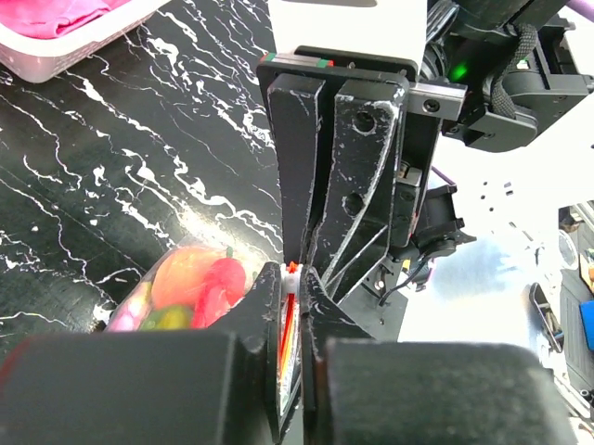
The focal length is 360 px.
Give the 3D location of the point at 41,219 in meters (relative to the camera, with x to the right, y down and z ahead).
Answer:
(-0.244, -0.006, 0.339)

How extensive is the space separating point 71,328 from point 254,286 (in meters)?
0.294

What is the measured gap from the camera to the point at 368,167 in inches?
5.31

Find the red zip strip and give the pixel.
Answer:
[289, 320]

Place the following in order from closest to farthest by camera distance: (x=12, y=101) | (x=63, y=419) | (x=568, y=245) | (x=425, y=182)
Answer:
(x=63, y=419) → (x=425, y=182) → (x=12, y=101) → (x=568, y=245)

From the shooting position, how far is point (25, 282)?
318 mm

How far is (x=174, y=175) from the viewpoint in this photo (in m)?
0.429

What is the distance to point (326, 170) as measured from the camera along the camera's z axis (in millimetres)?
149

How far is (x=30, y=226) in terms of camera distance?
33.2 centimetres

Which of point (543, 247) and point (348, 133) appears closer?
point (348, 133)

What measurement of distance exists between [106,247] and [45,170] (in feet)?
0.313

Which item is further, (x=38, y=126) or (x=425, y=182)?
(x=38, y=126)

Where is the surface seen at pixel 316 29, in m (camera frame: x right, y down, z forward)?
(0.007, -0.072, 0.131)

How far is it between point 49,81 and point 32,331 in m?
0.260

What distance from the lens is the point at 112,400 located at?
0.099ft

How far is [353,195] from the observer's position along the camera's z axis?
144mm

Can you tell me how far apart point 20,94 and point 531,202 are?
21.89 inches

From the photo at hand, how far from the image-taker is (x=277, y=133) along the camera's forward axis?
144 millimetres
